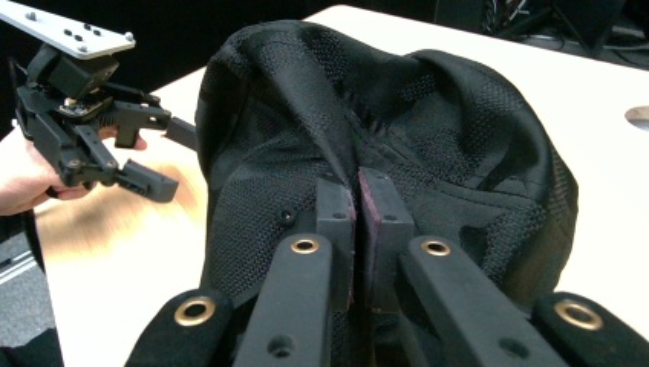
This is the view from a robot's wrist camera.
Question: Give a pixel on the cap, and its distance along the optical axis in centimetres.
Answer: x=429, y=115, 12.8 centimeters

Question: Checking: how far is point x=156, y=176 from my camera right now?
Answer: About 25.1 centimeters

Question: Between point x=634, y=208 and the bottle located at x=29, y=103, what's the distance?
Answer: This photo doesn't show any bottle.

